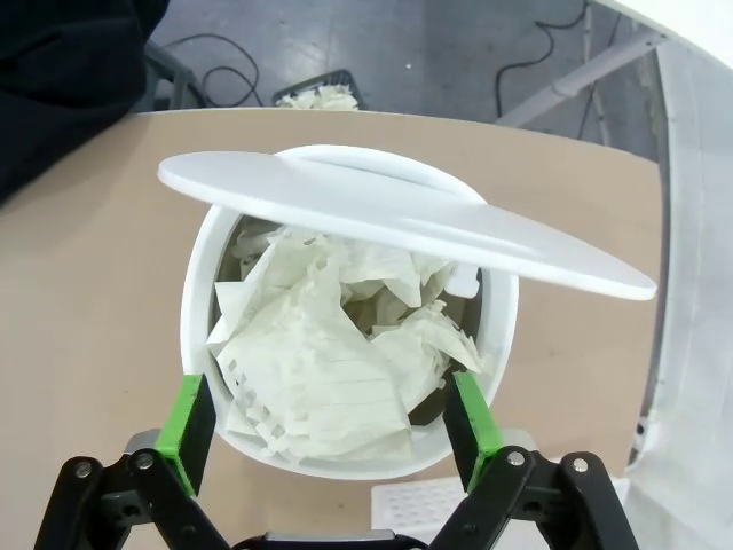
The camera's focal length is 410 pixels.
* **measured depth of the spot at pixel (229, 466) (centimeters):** 29
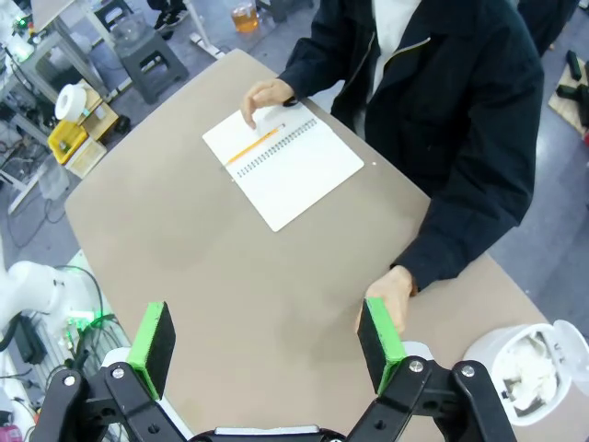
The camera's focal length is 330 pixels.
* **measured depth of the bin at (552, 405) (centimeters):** 31
